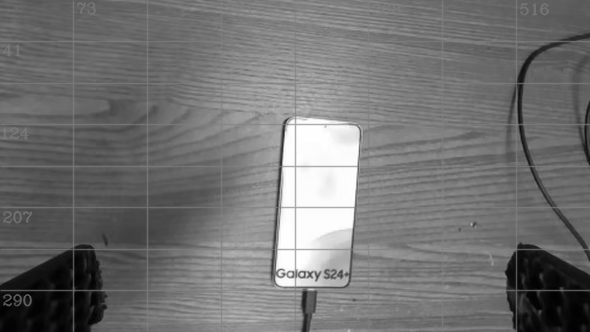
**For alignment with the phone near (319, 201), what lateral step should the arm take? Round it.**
Right 1 inch

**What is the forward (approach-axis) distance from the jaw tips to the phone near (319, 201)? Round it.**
About 9 inches

